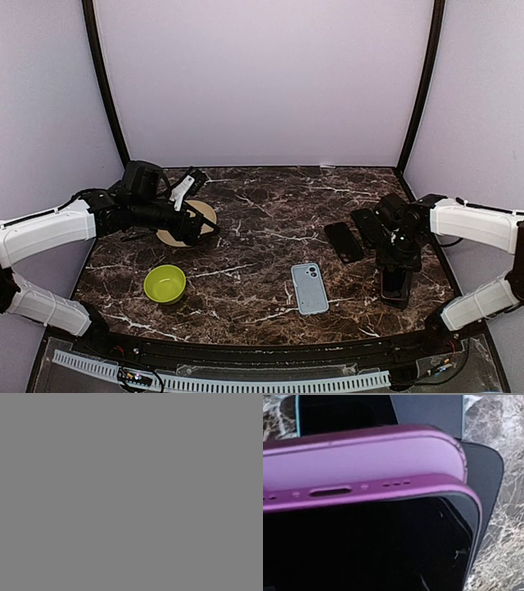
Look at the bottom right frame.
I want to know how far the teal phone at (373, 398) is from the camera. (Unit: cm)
11.3cm.

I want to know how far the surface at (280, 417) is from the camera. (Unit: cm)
11.5cm.

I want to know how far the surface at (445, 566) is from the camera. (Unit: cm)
6.6cm.

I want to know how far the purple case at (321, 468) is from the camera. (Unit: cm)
6.3cm.

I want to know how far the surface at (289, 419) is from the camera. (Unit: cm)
11.6cm.

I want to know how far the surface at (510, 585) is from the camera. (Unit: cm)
18.6cm.

